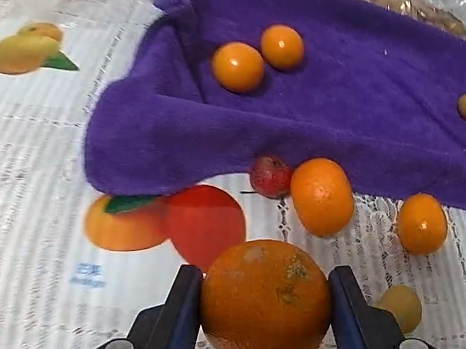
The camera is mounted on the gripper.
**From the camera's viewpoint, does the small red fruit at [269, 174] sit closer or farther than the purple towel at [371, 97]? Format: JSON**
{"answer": "closer"}

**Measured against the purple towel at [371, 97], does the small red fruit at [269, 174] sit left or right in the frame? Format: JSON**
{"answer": "left"}

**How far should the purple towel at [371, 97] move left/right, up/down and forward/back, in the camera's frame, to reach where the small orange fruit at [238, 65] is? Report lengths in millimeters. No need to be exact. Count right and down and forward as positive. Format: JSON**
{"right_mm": -103, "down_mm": -7, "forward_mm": -60}

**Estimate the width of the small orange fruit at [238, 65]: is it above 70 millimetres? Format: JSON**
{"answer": false}

